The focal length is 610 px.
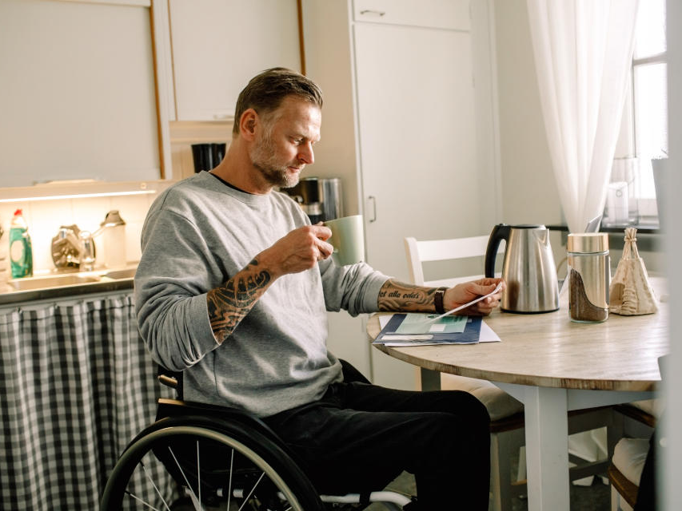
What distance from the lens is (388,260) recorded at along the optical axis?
291 centimetres

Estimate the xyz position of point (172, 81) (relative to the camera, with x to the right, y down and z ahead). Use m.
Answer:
(-0.75, -0.78, 2.73)

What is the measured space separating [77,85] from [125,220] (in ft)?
2.19

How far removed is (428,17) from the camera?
2.98 m

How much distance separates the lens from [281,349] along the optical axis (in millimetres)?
1336

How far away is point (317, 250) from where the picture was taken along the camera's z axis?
1172mm

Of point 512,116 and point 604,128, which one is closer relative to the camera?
point 604,128

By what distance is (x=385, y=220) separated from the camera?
291 centimetres

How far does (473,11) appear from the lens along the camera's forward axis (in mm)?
3148

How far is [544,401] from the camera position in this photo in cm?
108

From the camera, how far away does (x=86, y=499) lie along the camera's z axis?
2189 mm

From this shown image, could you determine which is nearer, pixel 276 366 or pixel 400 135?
pixel 276 366

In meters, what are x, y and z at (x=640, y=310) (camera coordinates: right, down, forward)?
(0.68, 0.12, 1.40)

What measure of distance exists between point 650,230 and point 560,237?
60 cm

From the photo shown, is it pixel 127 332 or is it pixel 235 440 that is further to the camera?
pixel 127 332

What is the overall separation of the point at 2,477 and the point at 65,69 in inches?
62.6

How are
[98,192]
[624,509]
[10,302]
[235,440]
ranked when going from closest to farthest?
1. [235,440]
2. [624,509]
3. [10,302]
4. [98,192]

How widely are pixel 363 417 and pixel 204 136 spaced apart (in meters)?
2.19

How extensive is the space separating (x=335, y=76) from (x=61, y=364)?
67.7 inches

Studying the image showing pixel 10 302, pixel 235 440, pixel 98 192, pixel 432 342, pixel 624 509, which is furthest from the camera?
pixel 98 192

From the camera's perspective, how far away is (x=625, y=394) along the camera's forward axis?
112cm

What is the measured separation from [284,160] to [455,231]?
184 cm

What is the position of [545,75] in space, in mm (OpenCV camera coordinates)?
(868, -765, 2617)
